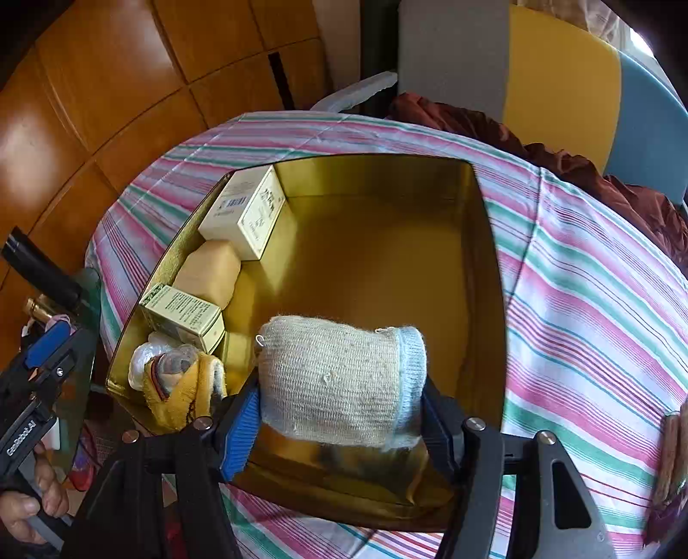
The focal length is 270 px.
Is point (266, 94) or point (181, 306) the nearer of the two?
point (181, 306)

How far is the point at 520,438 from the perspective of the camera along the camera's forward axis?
0.07m

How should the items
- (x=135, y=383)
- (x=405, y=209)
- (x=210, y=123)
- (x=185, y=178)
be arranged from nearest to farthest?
(x=135, y=383) → (x=405, y=209) → (x=185, y=178) → (x=210, y=123)

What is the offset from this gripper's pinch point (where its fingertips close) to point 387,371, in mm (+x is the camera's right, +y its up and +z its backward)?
(17, 10, 33)

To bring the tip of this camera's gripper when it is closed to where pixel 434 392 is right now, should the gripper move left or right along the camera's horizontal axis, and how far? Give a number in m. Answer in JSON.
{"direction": "right", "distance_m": 0.036}

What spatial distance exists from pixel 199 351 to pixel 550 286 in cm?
29.4

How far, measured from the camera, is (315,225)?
0.26 m

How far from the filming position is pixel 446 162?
0.682 feet

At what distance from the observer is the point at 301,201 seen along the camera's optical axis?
0.950 ft

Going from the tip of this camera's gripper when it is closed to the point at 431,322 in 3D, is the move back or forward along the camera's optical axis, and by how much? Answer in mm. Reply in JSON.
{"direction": "forward", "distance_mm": 59}

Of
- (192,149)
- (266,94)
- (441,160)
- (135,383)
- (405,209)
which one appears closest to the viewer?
(135,383)

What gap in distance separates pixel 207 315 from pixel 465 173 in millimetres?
253

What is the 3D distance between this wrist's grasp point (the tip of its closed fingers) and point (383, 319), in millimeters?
78

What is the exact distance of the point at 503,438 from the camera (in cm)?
6.1

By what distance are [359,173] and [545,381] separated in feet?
0.84

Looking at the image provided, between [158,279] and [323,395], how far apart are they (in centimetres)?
20.8

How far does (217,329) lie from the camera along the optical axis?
0.19 m

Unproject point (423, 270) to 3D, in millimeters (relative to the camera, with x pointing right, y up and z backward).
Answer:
(71, 25, -212)

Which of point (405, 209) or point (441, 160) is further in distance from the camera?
point (405, 209)

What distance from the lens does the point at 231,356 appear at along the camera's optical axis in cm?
20.3

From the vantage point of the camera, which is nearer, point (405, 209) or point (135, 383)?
point (135, 383)

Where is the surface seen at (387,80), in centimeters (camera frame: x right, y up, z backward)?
(16.5, 73.3, -64.2)

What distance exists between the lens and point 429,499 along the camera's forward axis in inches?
4.87

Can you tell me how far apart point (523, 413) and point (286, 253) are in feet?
0.81

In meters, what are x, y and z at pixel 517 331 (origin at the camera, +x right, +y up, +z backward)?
(0.137, -0.024, -0.168)

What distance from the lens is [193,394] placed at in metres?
0.15

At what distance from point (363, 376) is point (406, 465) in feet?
0.31
